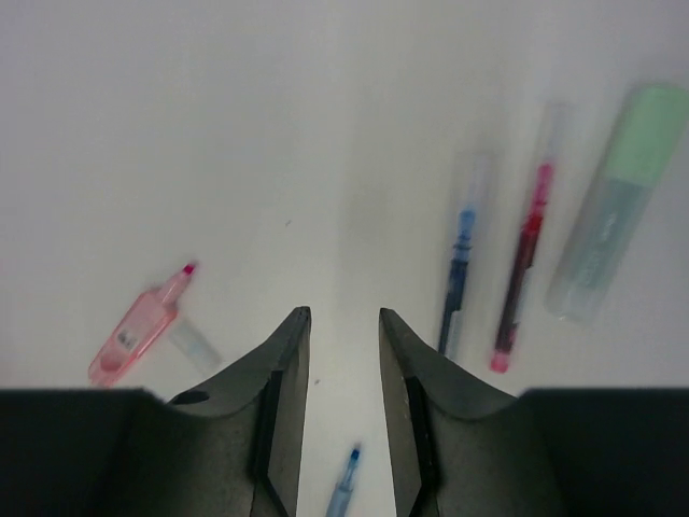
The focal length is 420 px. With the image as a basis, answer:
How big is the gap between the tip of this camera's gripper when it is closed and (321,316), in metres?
0.108

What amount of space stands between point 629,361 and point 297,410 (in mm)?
190

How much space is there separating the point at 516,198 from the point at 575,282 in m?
0.052

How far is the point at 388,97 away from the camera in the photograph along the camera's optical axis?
9.30 inches

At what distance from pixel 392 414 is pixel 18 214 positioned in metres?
0.339

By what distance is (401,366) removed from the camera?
0.301 ft

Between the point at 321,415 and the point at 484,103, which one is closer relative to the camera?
the point at 484,103

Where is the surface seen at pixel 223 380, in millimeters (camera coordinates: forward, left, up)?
(84, 25, -23)

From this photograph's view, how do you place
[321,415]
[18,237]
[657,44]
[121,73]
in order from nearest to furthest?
[657,44] → [321,415] → [121,73] → [18,237]

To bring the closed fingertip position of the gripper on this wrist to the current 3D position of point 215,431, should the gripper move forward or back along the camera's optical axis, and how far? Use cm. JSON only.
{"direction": "back", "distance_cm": 10.4}

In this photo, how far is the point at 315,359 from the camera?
25.9 cm

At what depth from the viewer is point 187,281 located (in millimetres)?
274

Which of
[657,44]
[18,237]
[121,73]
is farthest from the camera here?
[18,237]

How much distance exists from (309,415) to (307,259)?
97 mm

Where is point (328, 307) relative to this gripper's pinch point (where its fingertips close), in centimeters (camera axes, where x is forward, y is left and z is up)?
(10.5, 1.0, -0.7)

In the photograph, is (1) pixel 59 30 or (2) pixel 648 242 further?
(1) pixel 59 30

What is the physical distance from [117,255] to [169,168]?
0.073m

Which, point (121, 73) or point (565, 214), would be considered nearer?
point (565, 214)

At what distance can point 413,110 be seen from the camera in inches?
9.18

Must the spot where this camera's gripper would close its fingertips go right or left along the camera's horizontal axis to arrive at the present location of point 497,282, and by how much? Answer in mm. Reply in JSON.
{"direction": "right", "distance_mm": 82}

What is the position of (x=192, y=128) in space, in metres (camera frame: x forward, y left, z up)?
(0.270, 0.101, 0.086)

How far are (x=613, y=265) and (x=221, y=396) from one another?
0.654 ft

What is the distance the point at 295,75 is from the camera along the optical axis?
249mm

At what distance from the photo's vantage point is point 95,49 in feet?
0.934

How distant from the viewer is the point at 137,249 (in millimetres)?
287

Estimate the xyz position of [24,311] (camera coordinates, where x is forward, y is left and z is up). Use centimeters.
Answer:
(31.6, 24.7, -3.7)

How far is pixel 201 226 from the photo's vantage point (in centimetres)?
27.2
